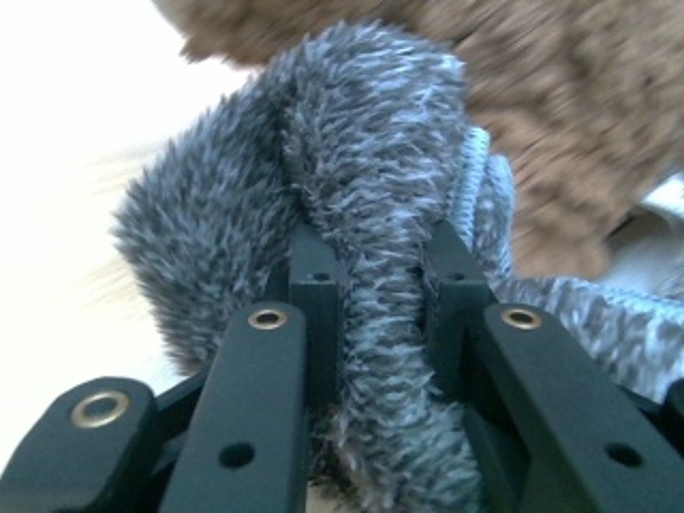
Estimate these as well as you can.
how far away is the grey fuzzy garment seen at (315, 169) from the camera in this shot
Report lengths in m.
roughly 0.099 m

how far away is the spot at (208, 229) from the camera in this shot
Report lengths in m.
roughly 0.104 m

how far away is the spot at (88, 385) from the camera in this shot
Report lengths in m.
roughly 0.064 m

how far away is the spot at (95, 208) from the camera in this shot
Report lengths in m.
roughly 0.180 m

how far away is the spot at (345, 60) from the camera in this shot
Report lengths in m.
roughly 0.103 m

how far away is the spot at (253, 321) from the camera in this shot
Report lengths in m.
roughly 0.076 m

